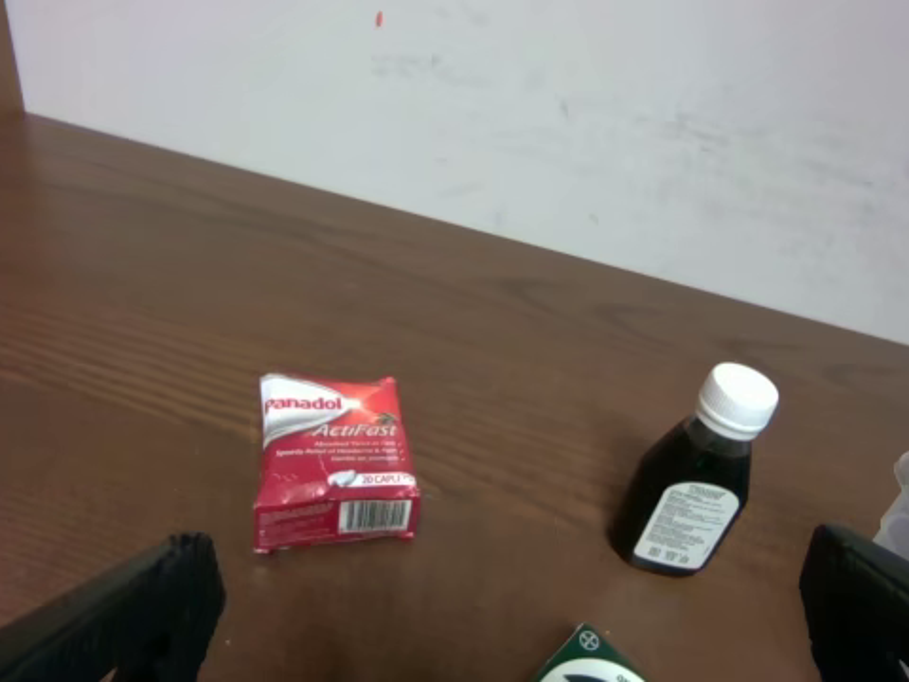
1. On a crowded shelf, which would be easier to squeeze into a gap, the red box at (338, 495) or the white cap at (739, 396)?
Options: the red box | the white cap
the white cap
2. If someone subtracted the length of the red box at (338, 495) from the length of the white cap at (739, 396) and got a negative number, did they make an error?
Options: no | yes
no
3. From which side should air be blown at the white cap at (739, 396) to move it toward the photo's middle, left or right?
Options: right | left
right
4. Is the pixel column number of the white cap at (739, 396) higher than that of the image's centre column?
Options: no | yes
yes
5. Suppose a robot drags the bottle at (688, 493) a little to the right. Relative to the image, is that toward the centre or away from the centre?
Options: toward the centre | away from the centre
away from the centre
